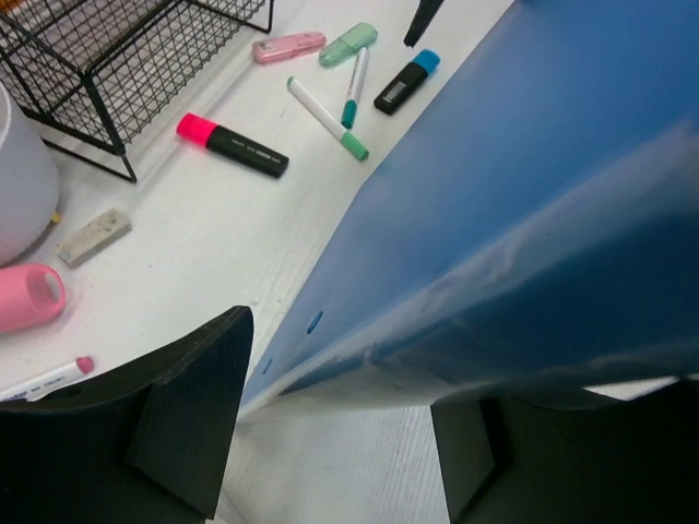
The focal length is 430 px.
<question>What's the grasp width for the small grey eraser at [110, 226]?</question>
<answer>About 22 mm</answer>
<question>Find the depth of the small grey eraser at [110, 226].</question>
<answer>About 336 mm</answer>
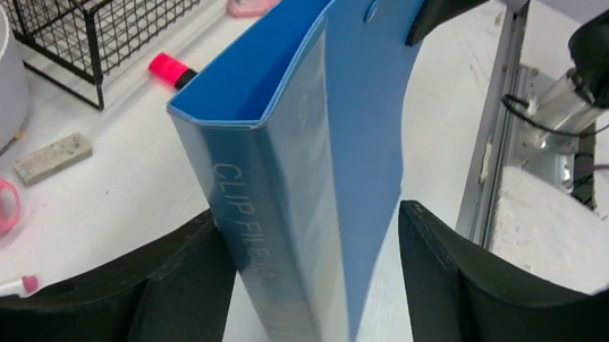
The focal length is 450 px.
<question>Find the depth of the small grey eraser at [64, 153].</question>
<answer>About 355 mm</answer>
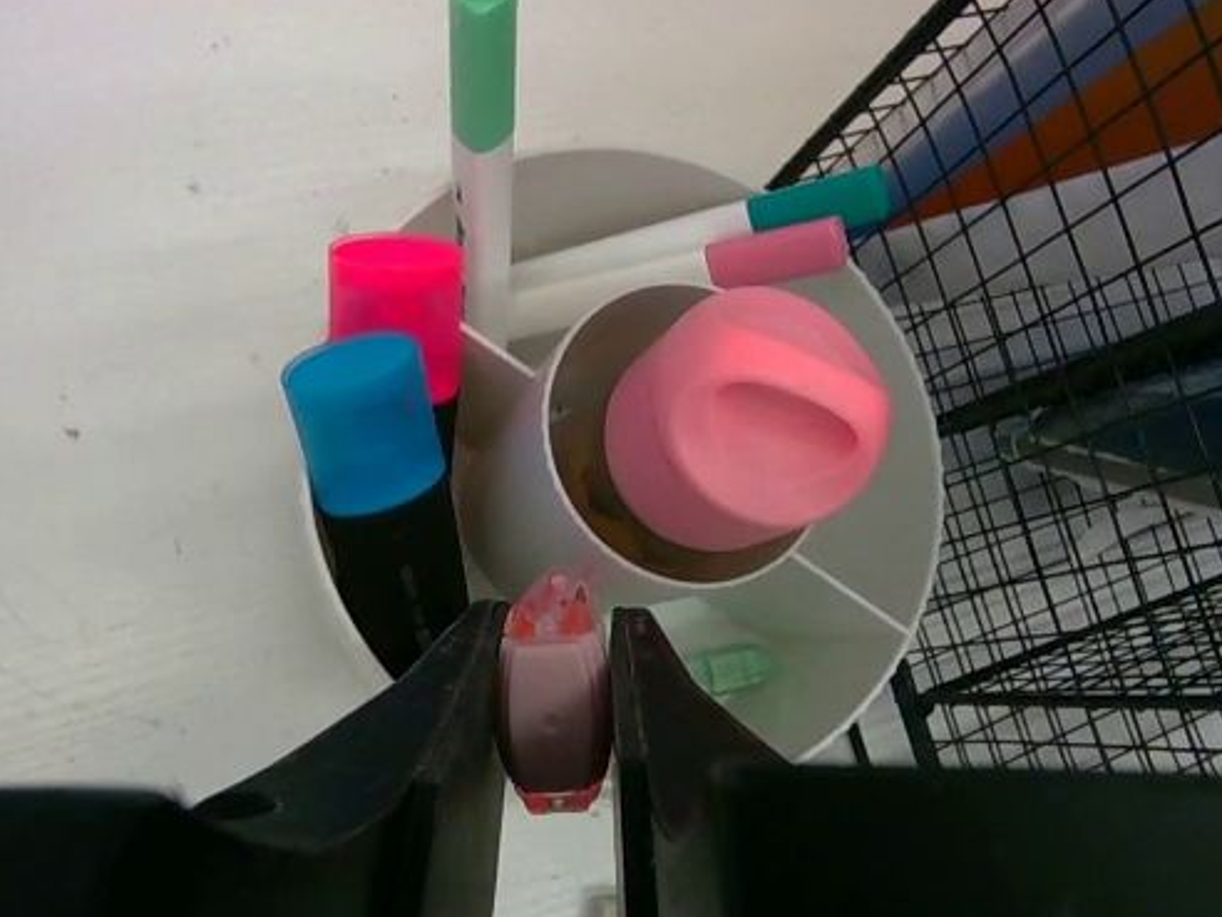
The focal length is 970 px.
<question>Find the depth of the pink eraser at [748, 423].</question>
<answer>About 152 mm</answer>
